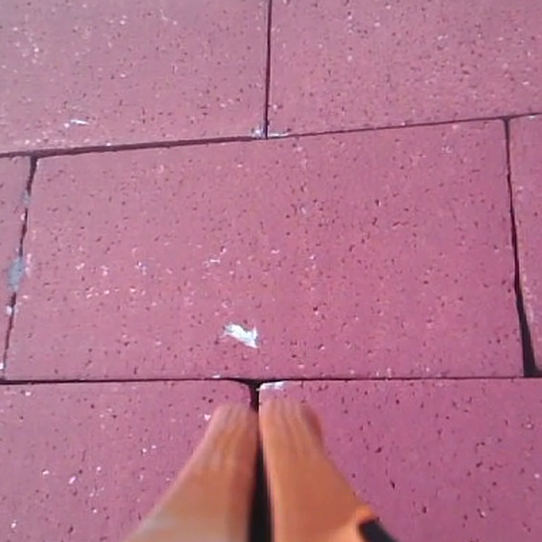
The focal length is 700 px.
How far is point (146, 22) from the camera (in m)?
0.384
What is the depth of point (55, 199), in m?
0.364
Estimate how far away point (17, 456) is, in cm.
32.4
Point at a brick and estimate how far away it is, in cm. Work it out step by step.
Location: (358, 246)
Opposite edges: (26, 254), (511, 249)
Size in pixels = √((511 − 26)² + (254 − 249)²) = 485 px
Real size ≈ 23.2 cm
Distance = focal length × real size / size in pixels = 700 × 23.2 / 485 = 33.5 cm
